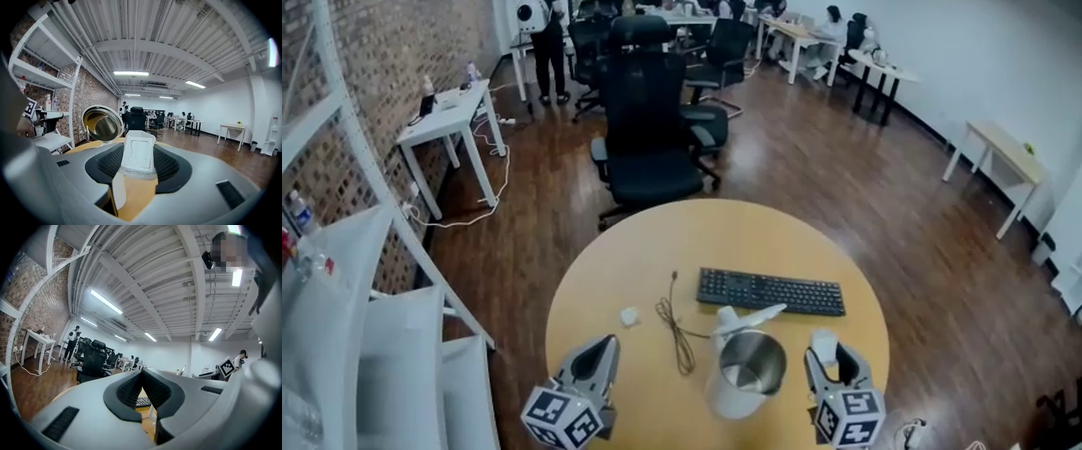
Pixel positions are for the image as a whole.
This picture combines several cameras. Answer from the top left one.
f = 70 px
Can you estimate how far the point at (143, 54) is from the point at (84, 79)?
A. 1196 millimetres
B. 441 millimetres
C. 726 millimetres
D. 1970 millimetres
D
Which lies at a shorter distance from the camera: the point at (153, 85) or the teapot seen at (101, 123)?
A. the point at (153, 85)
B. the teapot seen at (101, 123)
B
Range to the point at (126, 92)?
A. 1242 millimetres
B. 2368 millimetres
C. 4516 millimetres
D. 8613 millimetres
C
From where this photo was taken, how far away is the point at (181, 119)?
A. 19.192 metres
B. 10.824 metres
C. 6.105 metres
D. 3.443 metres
D
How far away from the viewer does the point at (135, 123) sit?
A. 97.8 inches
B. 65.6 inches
B
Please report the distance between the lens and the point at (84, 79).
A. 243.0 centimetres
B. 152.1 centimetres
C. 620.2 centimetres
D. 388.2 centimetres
B
